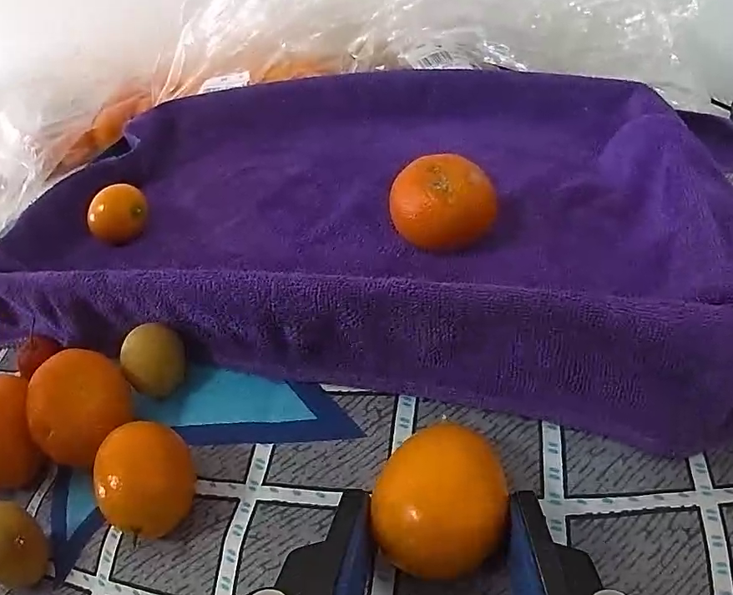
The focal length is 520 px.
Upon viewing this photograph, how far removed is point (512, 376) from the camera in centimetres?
13.4

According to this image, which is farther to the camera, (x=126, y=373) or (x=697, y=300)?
(x=126, y=373)

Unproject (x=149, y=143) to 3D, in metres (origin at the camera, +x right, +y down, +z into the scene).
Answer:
(-0.146, -0.106, 0.314)

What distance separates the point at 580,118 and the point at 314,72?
0.681 feet

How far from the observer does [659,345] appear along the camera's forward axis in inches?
4.41

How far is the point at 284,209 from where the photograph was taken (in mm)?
247

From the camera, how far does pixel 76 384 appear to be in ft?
0.479

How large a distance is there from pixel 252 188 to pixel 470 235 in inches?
5.34

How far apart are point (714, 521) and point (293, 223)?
0.203 meters

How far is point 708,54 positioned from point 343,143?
352 millimetres

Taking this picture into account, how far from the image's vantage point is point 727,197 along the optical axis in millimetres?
170

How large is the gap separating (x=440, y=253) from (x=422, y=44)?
21.0cm

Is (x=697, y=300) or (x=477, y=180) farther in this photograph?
(x=477, y=180)

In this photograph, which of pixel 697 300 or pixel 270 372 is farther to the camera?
pixel 270 372

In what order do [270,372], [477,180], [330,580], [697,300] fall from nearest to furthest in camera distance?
[330,580] → [697,300] → [270,372] → [477,180]

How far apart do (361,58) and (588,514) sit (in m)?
0.332

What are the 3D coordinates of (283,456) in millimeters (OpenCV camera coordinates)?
(-25, 46, 146)

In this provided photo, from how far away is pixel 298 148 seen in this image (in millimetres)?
305

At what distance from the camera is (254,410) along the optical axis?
0.161 metres

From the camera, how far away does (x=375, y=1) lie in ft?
1.225

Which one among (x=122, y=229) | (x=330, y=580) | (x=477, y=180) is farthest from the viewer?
(x=122, y=229)

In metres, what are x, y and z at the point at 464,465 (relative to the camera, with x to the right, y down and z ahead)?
(0.021, 0.036, 0.105)

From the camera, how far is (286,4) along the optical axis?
384 mm
